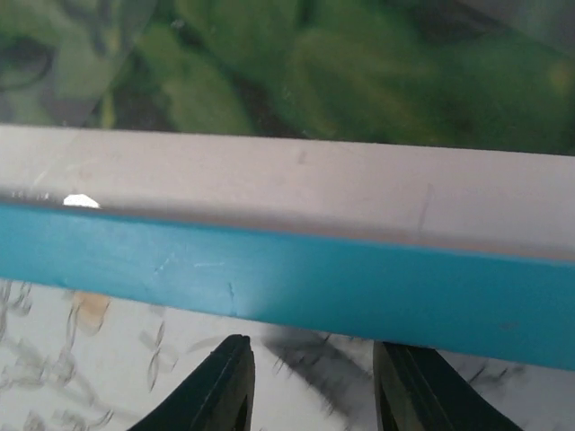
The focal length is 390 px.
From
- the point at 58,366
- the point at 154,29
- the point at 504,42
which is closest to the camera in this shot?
the point at 504,42

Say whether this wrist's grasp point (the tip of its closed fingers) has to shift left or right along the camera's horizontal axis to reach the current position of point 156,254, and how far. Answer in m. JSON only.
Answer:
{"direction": "left", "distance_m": 0.039}

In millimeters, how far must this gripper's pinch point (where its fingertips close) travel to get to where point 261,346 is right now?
17

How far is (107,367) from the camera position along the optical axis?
4.71 inches

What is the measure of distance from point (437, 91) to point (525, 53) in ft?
0.061

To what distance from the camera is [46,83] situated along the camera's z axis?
112 mm

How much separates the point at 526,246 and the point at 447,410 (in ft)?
0.156

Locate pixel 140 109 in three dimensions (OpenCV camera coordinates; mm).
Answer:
(-39, -29, 105)

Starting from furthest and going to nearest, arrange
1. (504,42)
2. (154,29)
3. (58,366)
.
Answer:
(58,366), (154,29), (504,42)

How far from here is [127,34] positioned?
0.339ft

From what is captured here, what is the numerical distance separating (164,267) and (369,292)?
5.1 centimetres

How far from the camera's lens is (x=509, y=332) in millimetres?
77

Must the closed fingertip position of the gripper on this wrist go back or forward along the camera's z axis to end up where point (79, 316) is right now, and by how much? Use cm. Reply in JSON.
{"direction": "forward", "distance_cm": 2.5}

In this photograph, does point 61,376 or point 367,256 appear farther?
point 61,376

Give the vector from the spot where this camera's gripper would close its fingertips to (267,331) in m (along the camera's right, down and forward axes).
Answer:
(-0.012, -0.004, 0.009)

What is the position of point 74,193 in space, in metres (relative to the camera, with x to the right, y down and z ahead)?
(-0.062, -0.006, 0.115)

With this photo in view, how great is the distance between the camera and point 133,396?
0.118m

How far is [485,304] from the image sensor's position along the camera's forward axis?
78 millimetres

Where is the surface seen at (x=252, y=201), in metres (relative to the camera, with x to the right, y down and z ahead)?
(-0.009, -0.004, 0.100)

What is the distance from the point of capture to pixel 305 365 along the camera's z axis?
0.334 feet

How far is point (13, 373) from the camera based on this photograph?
13.0 centimetres

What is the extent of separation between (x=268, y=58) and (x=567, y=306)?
0.085m

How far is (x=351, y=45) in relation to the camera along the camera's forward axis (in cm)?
8.8

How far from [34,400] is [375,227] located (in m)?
0.125

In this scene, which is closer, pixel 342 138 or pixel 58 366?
pixel 342 138

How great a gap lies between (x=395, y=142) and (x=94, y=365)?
0.363 ft
